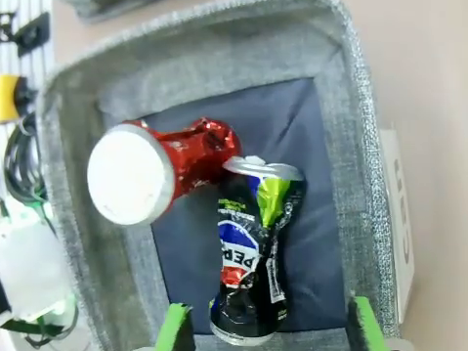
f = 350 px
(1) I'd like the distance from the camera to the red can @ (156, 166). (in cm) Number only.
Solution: 16.0
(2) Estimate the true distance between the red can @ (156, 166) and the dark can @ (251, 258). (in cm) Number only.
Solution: 10.4
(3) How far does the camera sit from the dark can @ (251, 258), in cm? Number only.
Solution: 24.0
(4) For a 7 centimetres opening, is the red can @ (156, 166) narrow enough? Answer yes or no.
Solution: yes
